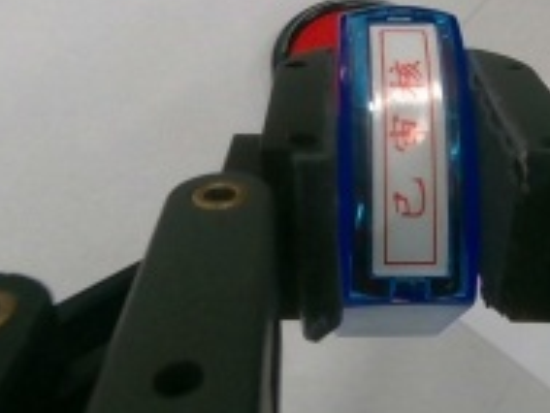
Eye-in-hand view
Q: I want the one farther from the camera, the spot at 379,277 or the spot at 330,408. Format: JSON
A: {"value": "spot at 330,408"}
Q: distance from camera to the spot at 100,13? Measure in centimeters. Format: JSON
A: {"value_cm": 26}
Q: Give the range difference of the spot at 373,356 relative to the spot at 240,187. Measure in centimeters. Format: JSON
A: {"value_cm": 12}
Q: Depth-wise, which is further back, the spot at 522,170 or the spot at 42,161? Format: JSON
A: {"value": "spot at 42,161"}
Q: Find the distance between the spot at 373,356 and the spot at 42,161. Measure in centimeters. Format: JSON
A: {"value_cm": 13}
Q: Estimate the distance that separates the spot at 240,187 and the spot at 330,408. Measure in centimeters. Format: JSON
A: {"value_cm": 13}
